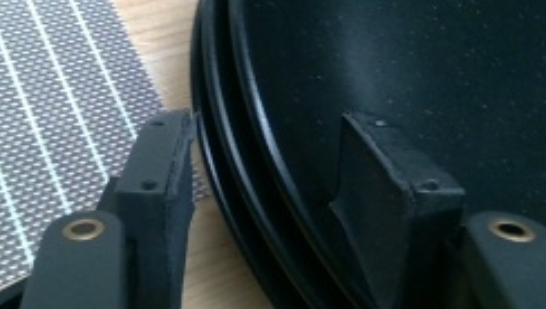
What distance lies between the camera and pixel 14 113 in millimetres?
130

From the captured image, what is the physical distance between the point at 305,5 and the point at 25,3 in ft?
0.294

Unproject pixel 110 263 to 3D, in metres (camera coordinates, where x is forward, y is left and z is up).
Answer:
(0.061, 0.021, -0.014)

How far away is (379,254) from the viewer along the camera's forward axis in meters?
0.084

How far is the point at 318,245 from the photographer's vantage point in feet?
0.297

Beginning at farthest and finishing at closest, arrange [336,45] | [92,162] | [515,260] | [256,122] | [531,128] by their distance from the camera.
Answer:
[531,128] > [336,45] > [92,162] > [256,122] > [515,260]

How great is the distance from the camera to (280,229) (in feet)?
0.310

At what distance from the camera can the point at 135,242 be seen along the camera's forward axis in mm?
72

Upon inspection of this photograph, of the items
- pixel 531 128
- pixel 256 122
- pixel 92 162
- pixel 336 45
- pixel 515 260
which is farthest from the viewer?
pixel 531 128

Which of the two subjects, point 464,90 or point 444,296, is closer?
point 444,296

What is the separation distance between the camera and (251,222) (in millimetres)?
99

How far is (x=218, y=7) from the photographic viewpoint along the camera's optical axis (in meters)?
0.120

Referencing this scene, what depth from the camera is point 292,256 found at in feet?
0.304

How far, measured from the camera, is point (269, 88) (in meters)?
0.119

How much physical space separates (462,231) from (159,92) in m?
0.104

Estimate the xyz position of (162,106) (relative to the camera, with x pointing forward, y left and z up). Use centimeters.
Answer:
(15.0, 3.5, 1.5)

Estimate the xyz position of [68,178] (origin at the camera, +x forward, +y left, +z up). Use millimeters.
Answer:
(130, 57, -7)

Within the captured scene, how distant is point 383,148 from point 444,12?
0.397 feet

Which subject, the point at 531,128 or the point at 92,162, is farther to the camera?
the point at 531,128

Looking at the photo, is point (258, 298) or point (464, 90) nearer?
point (258, 298)

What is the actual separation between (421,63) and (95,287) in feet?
0.479

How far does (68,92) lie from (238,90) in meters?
0.062

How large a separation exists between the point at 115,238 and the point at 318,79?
0.092m
